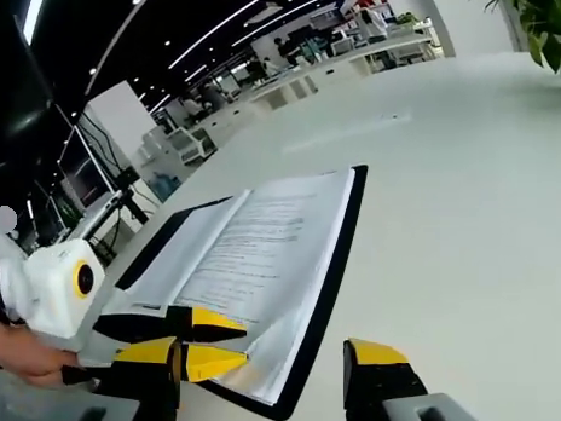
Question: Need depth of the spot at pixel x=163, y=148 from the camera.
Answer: 3.505m.

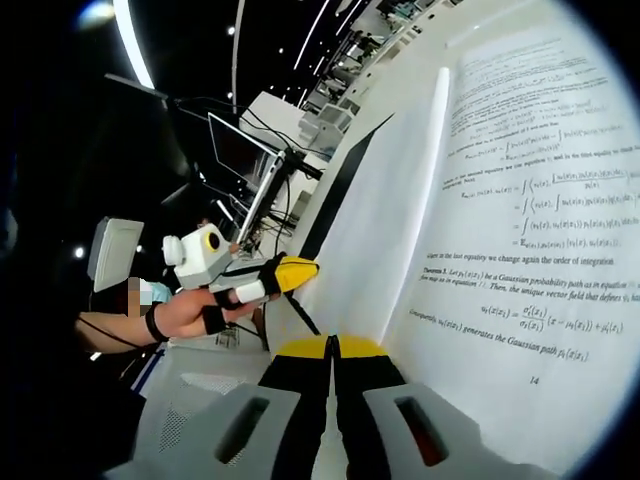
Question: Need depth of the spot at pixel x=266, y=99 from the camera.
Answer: 3.852m.

